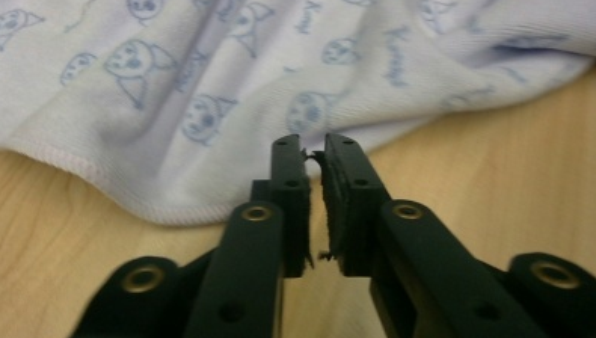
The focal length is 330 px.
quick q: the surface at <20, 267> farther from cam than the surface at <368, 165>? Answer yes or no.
yes
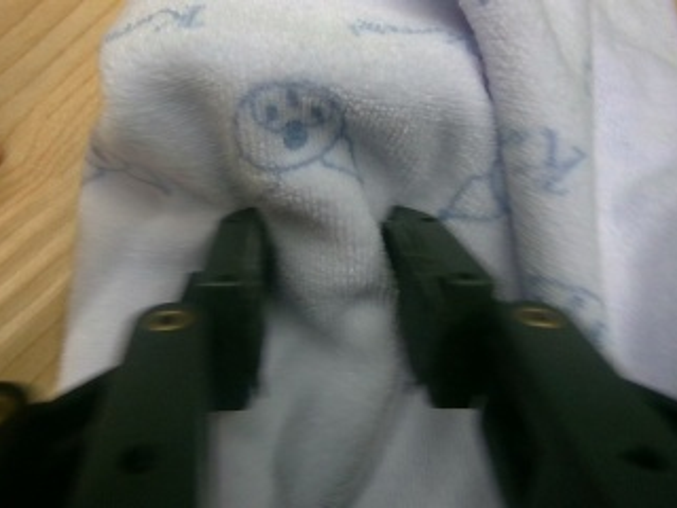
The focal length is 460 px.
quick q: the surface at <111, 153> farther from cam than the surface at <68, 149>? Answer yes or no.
no
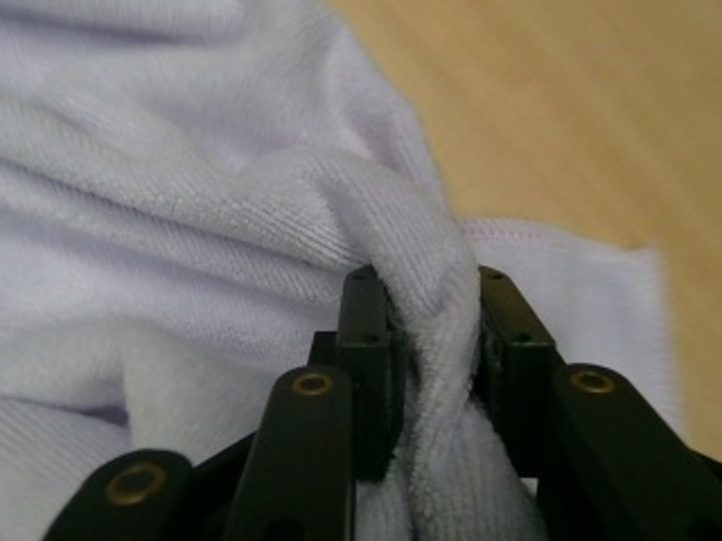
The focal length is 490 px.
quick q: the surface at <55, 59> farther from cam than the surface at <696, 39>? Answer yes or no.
no
